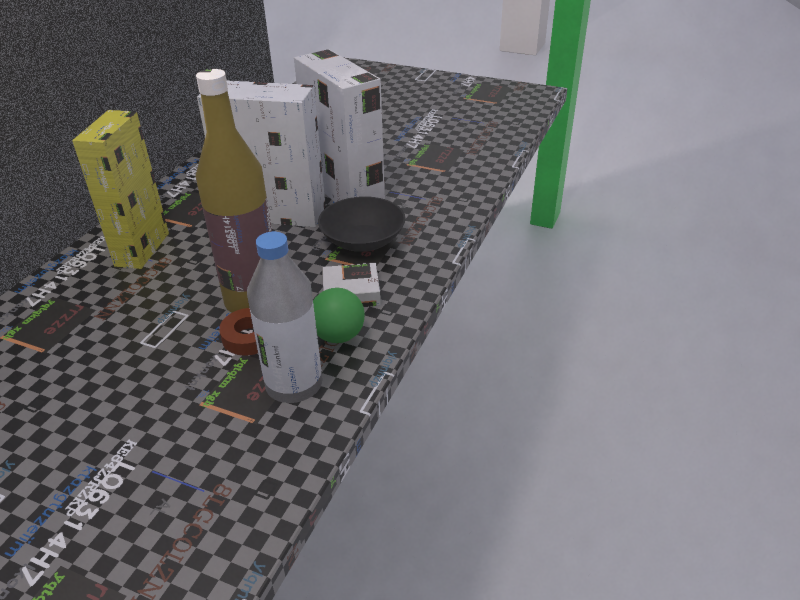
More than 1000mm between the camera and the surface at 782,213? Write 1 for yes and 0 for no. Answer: 1
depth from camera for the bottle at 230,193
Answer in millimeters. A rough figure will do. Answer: 794mm.
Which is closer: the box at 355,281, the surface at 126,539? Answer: The surface at 126,539.
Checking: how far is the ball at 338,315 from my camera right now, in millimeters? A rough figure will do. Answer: 819mm.
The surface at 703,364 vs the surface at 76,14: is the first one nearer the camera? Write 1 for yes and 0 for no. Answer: 0
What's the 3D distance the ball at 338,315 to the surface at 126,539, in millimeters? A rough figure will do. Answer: 318mm.
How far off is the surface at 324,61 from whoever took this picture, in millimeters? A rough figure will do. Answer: 1038mm.
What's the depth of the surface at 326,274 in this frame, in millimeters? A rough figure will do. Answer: 932mm.
